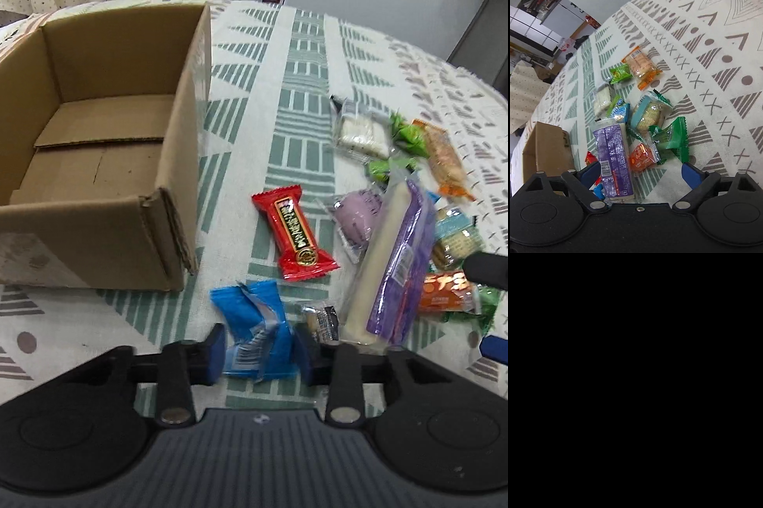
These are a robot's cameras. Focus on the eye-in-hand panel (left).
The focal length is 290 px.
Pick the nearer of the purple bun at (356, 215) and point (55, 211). Point (55, 211).
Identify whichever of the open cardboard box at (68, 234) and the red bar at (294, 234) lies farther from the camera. The red bar.
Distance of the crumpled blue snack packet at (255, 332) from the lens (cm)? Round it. 14 centimetres.
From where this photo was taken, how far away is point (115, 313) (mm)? 154 millimetres.
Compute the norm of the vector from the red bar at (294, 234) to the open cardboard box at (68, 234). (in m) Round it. 0.13 metres.
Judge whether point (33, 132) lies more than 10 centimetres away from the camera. Yes.
